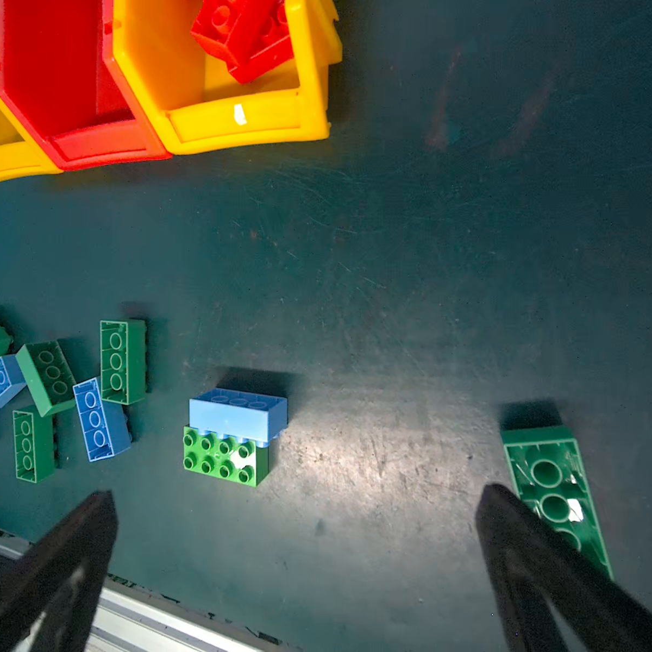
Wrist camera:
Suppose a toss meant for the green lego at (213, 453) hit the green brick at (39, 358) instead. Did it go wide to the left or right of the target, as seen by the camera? left
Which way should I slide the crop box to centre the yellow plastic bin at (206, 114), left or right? left
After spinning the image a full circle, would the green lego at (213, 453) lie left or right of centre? left
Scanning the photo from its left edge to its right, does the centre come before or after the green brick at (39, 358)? after
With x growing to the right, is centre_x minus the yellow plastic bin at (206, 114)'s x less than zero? no
